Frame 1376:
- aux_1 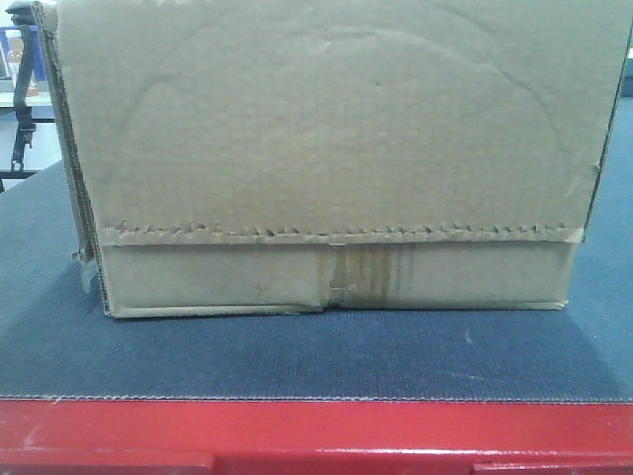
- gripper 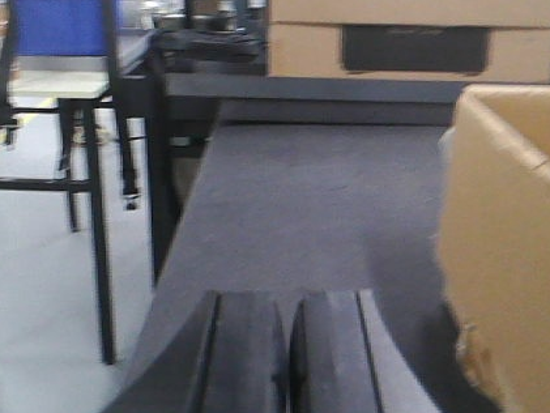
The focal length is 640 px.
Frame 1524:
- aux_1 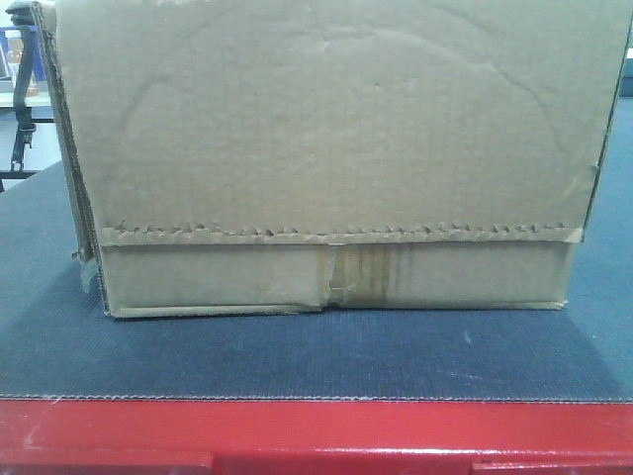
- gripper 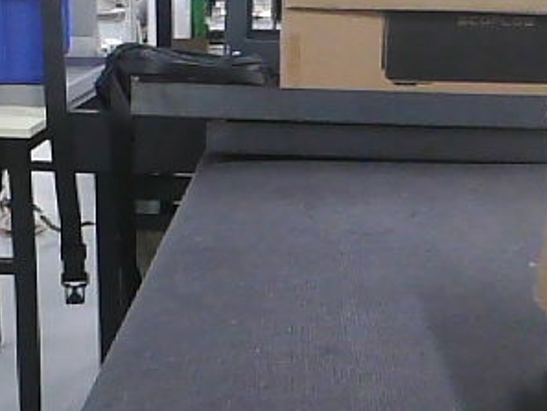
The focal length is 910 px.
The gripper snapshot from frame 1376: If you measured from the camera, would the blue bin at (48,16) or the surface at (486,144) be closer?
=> Of the surface at (486,144) and the blue bin at (48,16), the one nearer the lens is the surface at (486,144).
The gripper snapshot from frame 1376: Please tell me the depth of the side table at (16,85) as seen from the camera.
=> The camera depth at the side table at (16,85) is 150.8 centimetres.
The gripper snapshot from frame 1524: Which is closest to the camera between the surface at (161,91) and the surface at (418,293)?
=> Out of the surface at (161,91) and the surface at (418,293), closest to the camera is the surface at (418,293).
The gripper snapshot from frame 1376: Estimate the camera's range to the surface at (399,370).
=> The surface at (399,370) is at a depth of 8.7 centimetres.
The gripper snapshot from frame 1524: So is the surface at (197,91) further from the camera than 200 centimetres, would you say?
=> No.
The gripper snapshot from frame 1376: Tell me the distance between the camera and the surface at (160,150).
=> The surface at (160,150) lies at roughly 163.9 centimetres from the camera.
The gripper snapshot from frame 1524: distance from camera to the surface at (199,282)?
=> From where the picture was taken, the surface at (199,282) is about 69.3 centimetres away.
